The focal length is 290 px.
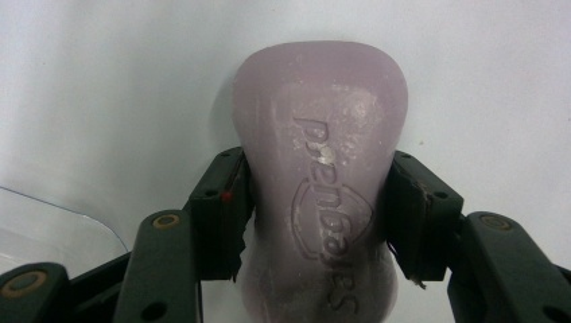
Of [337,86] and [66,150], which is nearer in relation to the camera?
[337,86]

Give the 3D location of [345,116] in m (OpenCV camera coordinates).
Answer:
(0.014, -0.010, 0.068)

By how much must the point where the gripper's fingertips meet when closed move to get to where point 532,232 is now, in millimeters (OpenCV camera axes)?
(88, 22, 2)

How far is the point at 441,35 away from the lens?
0.10 metres

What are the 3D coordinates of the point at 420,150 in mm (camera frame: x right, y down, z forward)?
(50, -4, 107)

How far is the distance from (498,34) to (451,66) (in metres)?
0.02

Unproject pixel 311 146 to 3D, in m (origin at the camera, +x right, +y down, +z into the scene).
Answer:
(0.006, -0.003, 0.068)

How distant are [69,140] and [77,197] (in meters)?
0.02

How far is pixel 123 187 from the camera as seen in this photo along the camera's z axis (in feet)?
0.35

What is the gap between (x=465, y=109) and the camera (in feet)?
0.34

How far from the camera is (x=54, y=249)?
4.34 inches

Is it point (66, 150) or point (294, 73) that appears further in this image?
point (66, 150)

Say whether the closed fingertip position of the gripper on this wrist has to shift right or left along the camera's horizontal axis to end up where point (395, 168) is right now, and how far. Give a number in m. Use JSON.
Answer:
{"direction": "right", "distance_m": 0.022}

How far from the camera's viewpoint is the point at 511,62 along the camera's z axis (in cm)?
10.2

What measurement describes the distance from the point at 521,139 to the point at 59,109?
0.17 metres

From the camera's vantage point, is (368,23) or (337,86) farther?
(368,23)

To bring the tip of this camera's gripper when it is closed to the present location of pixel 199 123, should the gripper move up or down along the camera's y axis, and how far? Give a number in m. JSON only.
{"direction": "up", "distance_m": 0.020}

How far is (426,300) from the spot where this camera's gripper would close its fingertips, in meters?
0.07

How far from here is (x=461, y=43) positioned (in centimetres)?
10.0

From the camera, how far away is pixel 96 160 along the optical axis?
10.5 centimetres

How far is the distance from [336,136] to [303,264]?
0.106 feet

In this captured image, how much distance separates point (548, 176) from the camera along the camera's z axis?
0.11m

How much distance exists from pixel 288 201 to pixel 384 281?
3.5 cm

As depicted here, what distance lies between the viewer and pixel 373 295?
75 mm

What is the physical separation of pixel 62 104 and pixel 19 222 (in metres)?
0.05
